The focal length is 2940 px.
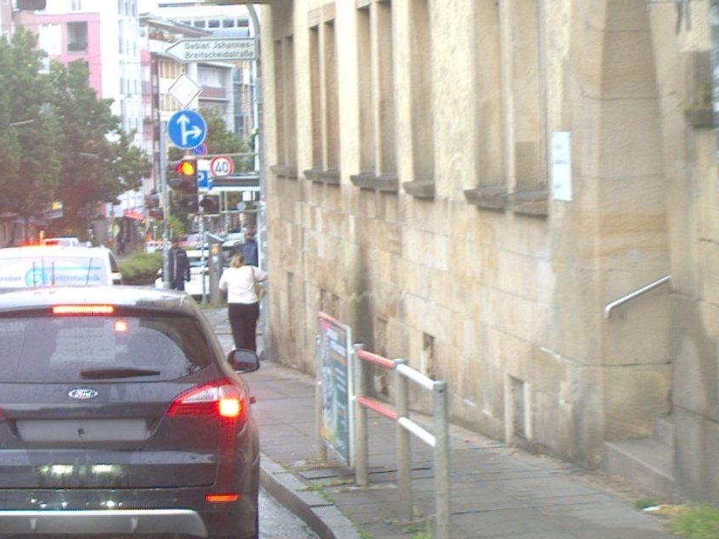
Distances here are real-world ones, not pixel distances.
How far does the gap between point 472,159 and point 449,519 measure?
8.22m

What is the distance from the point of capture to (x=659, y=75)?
18.7 m

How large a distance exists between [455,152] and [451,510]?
31.2ft

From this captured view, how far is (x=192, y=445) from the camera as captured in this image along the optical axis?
46.5 feet

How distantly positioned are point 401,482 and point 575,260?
6.28 feet

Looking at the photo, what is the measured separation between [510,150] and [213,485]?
9450 mm

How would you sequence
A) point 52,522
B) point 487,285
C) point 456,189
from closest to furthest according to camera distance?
1. point 52,522
2. point 487,285
3. point 456,189

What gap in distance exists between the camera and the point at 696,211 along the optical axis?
750 inches

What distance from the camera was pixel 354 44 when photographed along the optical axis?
34.7m

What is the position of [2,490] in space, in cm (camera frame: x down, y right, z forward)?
(105, -171, 1405)

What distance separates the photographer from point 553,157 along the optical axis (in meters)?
21.5

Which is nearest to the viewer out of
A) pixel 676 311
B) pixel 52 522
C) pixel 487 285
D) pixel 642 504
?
pixel 52 522

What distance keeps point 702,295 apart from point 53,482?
4.06m

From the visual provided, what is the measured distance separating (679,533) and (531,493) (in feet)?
9.53

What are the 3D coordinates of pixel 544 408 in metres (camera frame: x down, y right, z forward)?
(1.03, 1.37, 22.02)

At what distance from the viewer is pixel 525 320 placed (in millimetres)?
22415

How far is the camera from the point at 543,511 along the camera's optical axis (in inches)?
682

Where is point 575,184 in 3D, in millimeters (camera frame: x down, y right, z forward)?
(-574, 1470, 20149)

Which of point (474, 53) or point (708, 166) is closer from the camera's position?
point (708, 166)

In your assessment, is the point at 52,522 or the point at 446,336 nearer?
the point at 52,522

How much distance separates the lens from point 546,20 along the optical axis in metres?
21.5

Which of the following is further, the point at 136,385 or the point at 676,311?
the point at 676,311

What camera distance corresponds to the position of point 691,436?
61.1 feet
